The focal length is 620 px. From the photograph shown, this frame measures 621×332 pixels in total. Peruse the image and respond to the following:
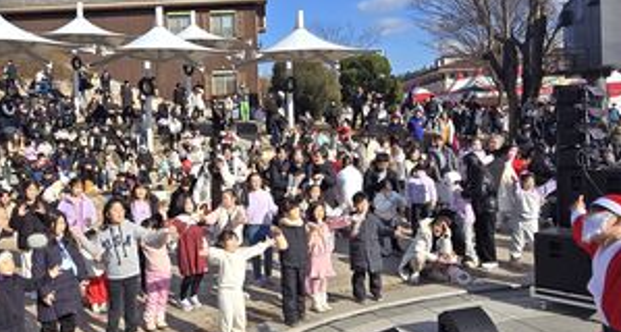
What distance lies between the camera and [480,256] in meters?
9.52

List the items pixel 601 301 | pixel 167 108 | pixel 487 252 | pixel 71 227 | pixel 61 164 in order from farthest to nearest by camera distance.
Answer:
pixel 167 108 → pixel 61 164 → pixel 487 252 → pixel 71 227 → pixel 601 301

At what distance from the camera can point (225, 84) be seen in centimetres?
3265

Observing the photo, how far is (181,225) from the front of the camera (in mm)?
7497

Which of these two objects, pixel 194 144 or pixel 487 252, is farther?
pixel 194 144

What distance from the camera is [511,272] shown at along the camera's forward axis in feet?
30.2

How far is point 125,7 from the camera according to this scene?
3180cm

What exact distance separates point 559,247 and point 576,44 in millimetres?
5761

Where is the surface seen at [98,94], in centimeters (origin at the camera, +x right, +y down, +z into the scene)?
(-789, -266, 2232)

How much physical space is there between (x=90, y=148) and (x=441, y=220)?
30.1 ft

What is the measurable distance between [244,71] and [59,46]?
1902 cm

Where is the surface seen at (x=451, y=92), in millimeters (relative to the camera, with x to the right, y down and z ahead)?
(7242, -3925, 33280)

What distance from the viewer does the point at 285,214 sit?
272 inches

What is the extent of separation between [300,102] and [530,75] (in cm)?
1035

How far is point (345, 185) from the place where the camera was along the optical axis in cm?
1038

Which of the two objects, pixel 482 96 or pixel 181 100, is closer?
pixel 181 100

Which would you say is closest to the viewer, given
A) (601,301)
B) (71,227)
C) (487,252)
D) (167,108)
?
(601,301)

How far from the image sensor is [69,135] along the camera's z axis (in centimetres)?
1557

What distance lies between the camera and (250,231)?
338 inches

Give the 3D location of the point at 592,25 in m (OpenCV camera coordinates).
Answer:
(4.22, -2.15, 9.78)

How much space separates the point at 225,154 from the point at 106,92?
1178 centimetres

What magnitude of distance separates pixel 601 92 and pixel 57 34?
1485 cm
